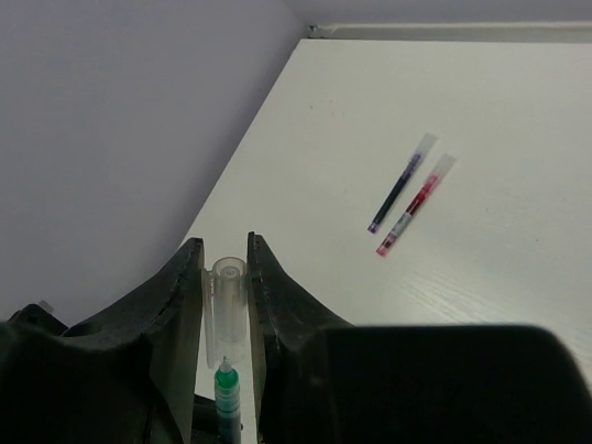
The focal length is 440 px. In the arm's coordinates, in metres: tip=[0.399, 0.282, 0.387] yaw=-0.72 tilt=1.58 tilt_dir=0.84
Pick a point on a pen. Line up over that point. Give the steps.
Pen: at (446, 162)
Going straight down, the gripper lands at: (523, 422)
Error right in the image ≈ 0.027 m (measured in the arm's xy plane; from this camera angle, the point appears left of the landing spot)
Error up in the image ≈ 0.264 m
Image right, in the arm's axes = (cos(yaw), sin(yaw)) = (cos(-0.72), sin(-0.72)) = (0.752, -0.659)
Image up, in the arm's axes = (-sin(yaw), cos(yaw)) = (0.659, 0.752)
Move = error right × image right + error up × image up = 0.027 × (0.752, -0.659) + 0.264 × (0.659, 0.752) = (0.194, 0.181) m
New position = tip + move = (0.399, 0.282) + (0.194, 0.181) = (0.593, 0.463) m
Distance to move = √(0.194² + 0.181²) = 0.265 m
Lined up before moving (within 0.02 m)? 0.265 ≥ 0.02, so no
